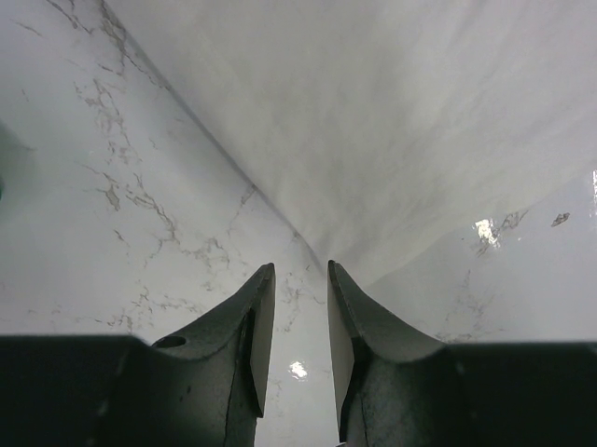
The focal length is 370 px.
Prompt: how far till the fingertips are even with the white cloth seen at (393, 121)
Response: I'd say 64 mm.

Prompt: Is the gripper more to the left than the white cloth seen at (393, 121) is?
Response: yep

